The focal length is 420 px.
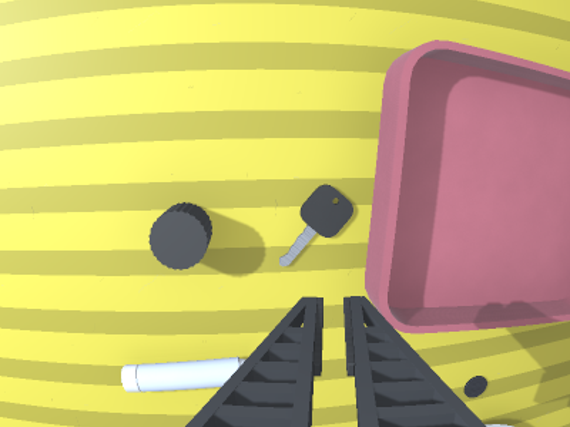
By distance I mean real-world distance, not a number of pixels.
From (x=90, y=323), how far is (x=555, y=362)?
1.186ft

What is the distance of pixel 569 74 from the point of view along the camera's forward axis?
0.216 metres

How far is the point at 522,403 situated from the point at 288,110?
12.00 inches

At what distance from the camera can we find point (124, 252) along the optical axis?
247 millimetres

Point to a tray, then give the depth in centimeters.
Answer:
(493, 191), 25.6 centimeters

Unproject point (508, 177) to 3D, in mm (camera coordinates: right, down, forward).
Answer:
(149, -24, 255)

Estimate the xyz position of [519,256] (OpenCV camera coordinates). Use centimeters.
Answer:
(16.5, 3.2, 26.6)

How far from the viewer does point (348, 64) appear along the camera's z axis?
0.779ft

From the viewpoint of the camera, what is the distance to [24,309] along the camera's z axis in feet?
0.816

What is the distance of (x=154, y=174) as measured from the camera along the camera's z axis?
241 millimetres

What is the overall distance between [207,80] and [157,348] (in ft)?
0.558

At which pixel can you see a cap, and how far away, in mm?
[181,235], 218 mm

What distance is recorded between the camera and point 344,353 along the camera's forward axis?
27.1 centimetres

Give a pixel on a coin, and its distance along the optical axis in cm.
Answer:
(475,386), 28.4 cm

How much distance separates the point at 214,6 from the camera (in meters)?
0.226

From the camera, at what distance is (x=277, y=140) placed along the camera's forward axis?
243 mm

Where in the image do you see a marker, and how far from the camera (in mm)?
(178, 375), 247 mm

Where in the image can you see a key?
(319, 218)
